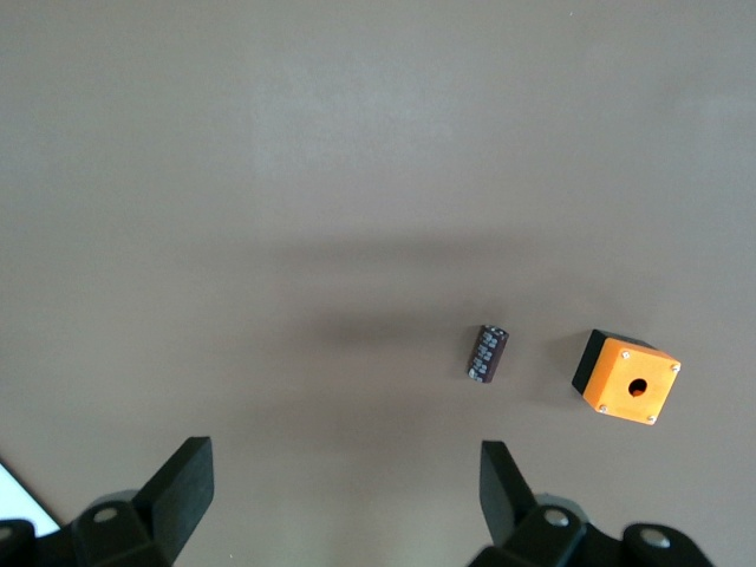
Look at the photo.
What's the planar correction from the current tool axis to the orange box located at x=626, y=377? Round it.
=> right 11 inches / down 3 inches
